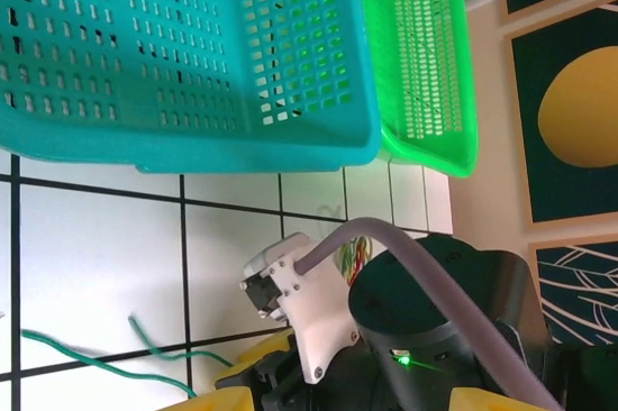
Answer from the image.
1. Pushing the green basket seen at column 416, row 12 rightward: does that bring it nearer the image centre?
no
2. If the image were cropped to keep only x >= width / 2, would the part of the teal basket seen at column 156, row 72 be cut out?
yes
